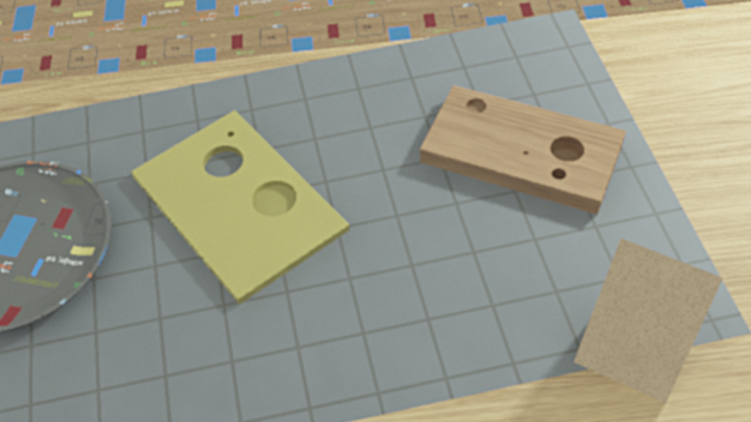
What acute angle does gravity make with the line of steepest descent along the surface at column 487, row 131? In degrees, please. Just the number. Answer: 90
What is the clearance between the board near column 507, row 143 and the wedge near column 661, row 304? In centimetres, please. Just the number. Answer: 9.1
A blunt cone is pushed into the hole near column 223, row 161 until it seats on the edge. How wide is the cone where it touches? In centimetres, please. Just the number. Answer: 3.7
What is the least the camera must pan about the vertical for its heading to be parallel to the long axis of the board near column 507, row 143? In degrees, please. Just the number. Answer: 64
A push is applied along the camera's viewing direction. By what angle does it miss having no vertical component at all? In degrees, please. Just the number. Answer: 53
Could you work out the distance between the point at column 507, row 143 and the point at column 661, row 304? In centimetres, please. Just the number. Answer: 21.1
